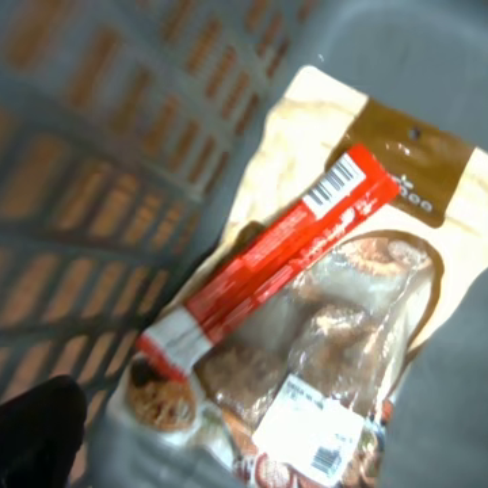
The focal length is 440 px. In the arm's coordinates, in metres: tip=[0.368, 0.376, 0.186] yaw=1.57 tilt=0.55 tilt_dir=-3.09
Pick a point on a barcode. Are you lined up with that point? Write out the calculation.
Barcode: at (340, 180)
Spot straight below the gripper: (315, 334)
Error right in the image ~ 0.012 m
Error up in the image ~ 0.080 m
Image right, in the arm's axes = (cos(yaw), sin(yaw)) = (cos(1.57), sin(1.57)) = (0.001, 1.000)
Image up, in the arm's axes = (-sin(yaw), cos(yaw)) = (-1.000, 0.001)
Move = error right * image right + error up * image up = 0.012 * (0.001, 1.000) + 0.080 * (-1.000, 0.001) = (-0.080, 0.012) m
Target = tip + move = (0.368, 0.376) + (-0.080, 0.012) = (0.288, 0.388) m
Distance to move = sqrt((-0.080)**2 + 0.012**2) = 0.081 m
Lined up (within 0.02 m)? 0.081 >= 0.02, so no
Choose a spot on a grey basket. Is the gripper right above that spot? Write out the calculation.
Grey basket: at (69, 110)
Spot straight below the gripper: (315, 334)
Error right in the image ~ -0.070 m
Error up in the image ~ 0.075 m
Image right, in the arm's axes = (cos(yaw), sin(yaw)) = (cos(1.57), sin(1.57)) = (0.001, 1.000)
Image up, in the arm's axes = (-sin(yaw), cos(yaw)) = (-1.000, 0.001)
Move = error right * image right + error up * image up = -0.070 * (0.001, 1.000) + 0.075 * (-1.000, 0.001) = (-0.075, -0.070) m
Target = tip + move = (0.368, 0.376) + (-0.075, -0.070) = (0.293, 0.306) m
Distance to move = sqrt((-0.075)**2 + (-0.070)**2) = 0.103 m
Lined up (within 0.02 m)? 0.103 >= 0.02, so no
